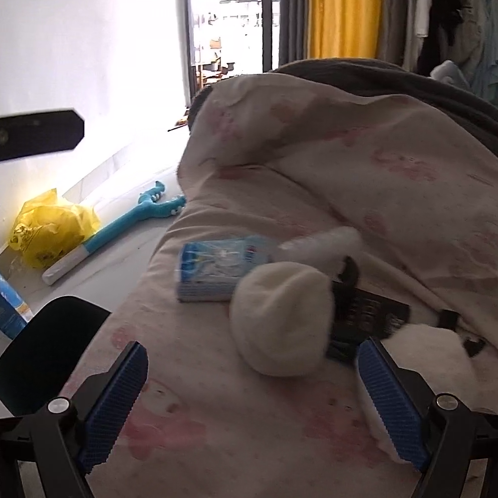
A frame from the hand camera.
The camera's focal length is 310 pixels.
Is the white ball closer to the camera than the tissue pack? Answer closer if so, farther if not. Answer: closer
Does the white ball come in narrower than 10 centimeters? Answer: Yes
